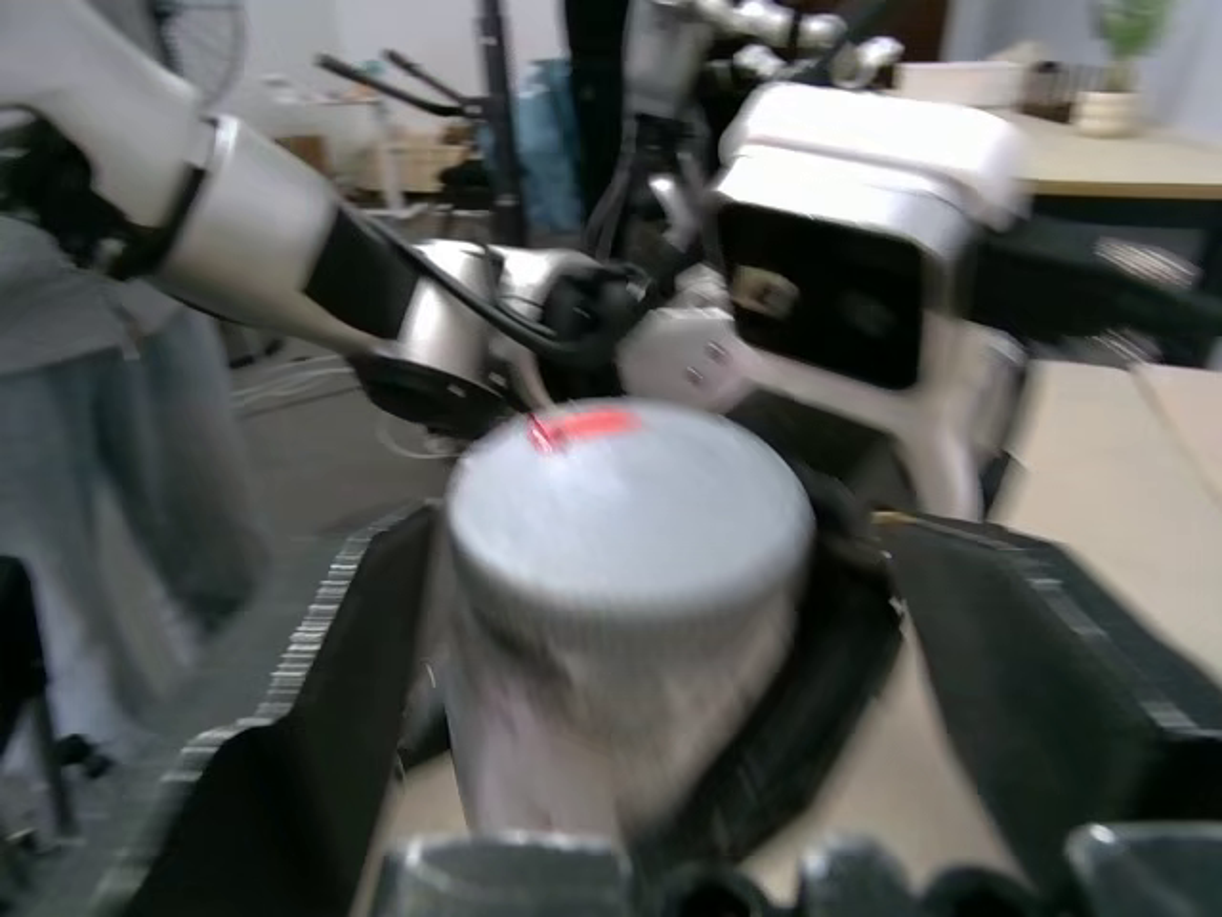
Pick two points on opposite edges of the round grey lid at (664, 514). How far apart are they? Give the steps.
Physical size ≈ 4.8 cm
Edges: (450, 528), (808, 506)
Size in the image = √((808 - 450)² + (528 - 506)²) = 359 px
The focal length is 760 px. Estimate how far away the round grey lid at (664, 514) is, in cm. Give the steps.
Depth = focal length · physical size / size in the image = 760 · 4.8 / 359 = 10.2 cm
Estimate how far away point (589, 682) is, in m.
0.086
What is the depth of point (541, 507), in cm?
9.5
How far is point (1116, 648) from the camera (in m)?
0.065
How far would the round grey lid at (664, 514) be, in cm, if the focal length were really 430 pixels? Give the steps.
Depth = focal length · physical size / size in the image = 430 · 4.8 / 359 = 5.7 cm
